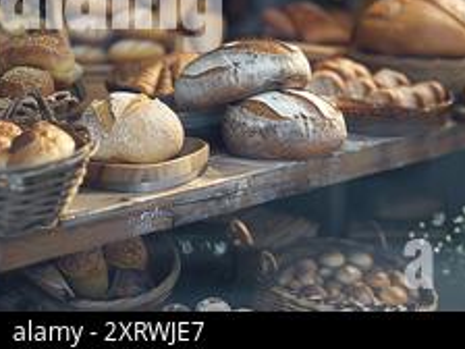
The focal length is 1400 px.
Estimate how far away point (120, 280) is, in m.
2.97
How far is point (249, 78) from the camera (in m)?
3.35
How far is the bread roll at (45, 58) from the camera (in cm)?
335.7
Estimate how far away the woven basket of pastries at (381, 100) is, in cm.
370.3
